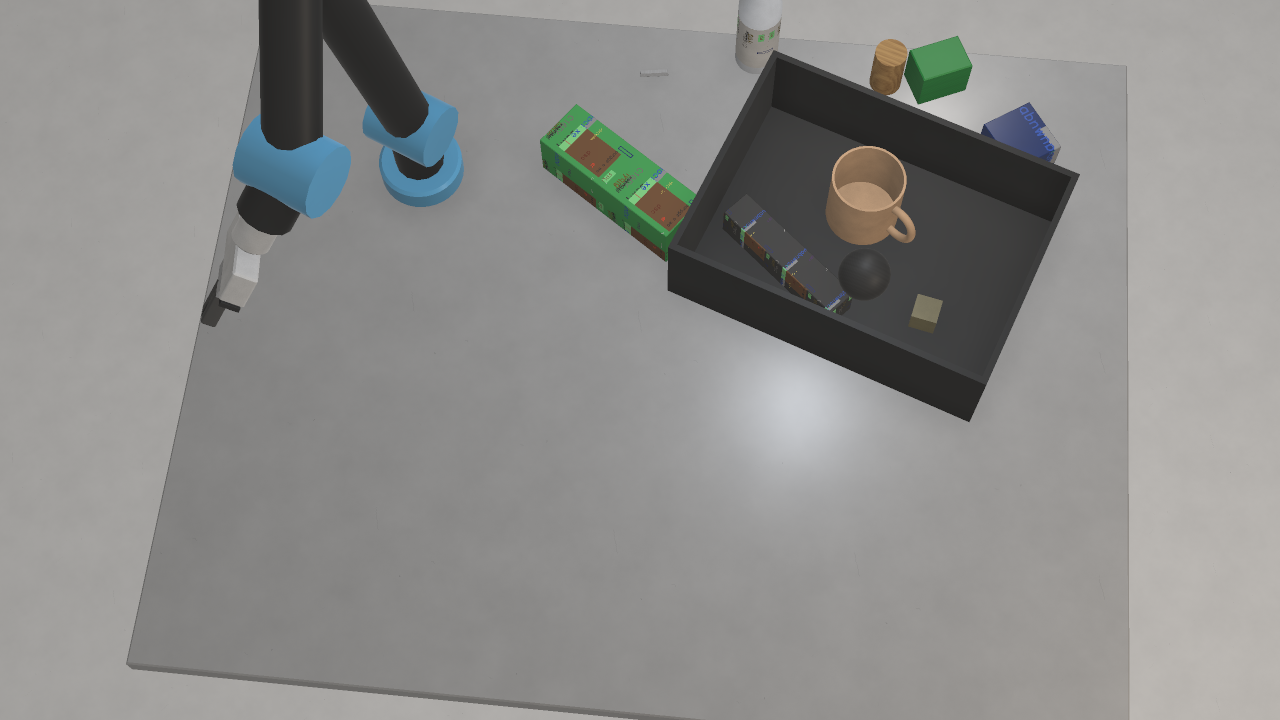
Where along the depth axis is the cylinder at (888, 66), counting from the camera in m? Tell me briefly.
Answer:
2.2 m, roughly.
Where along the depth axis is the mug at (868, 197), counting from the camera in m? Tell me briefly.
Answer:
2.2 m, roughly.
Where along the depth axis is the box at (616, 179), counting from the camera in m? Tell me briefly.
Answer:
2.2 m, roughly.
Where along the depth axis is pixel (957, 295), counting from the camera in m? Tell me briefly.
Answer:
2.2 m, roughly.
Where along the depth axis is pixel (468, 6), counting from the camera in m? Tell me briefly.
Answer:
3.1 m, roughly.
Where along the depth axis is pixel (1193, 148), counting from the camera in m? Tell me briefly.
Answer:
3.0 m, roughly.
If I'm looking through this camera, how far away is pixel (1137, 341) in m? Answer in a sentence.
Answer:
The camera is 2.9 m from pixel (1137, 341).
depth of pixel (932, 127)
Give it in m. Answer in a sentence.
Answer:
Its depth is about 2.2 m.
